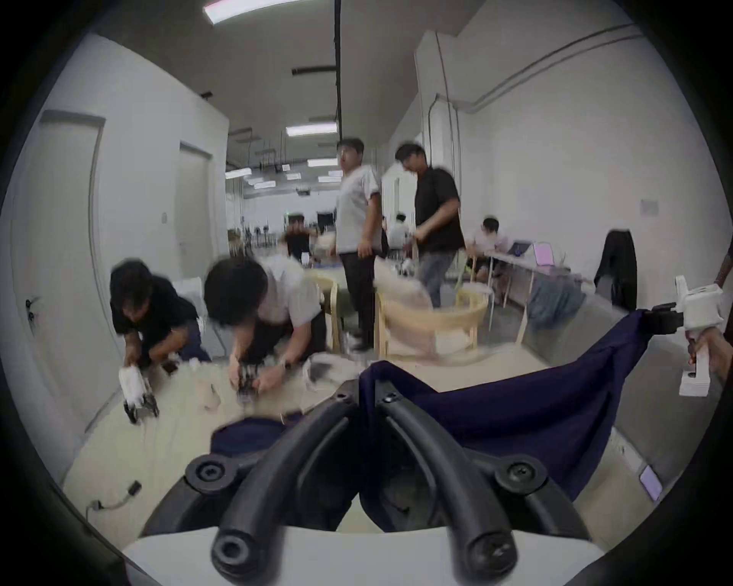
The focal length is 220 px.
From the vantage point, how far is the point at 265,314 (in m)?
0.775

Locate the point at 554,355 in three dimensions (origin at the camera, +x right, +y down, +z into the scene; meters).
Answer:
(0.819, 0.270, 0.694)

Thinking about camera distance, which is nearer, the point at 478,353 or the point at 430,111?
the point at 478,353

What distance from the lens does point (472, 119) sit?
267.4 centimetres

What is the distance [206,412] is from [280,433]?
1.129 ft

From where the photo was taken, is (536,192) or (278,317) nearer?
(278,317)

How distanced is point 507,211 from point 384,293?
2697 mm

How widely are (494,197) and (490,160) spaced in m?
0.627

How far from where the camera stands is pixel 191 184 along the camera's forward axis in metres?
1.997

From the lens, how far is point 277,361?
2.634 feet

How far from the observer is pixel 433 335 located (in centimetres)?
90.1

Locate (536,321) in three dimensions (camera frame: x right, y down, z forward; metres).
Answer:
(0.722, 0.117, 0.741)

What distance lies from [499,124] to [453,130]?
851 millimetres

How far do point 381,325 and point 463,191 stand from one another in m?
3.221

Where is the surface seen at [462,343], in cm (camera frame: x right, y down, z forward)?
(49.1, 25.5, 103.5)

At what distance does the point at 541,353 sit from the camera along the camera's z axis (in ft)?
2.540

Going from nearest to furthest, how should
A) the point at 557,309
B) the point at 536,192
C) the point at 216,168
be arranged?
the point at 557,309 < the point at 536,192 < the point at 216,168

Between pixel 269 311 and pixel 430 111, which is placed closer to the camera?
pixel 269 311

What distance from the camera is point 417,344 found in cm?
91.4

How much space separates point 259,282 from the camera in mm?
624

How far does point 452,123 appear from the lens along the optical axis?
9.001 feet

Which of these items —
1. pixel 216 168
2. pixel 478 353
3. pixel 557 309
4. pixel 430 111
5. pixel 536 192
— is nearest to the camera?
pixel 557 309

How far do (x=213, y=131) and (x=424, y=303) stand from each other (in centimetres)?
372.5
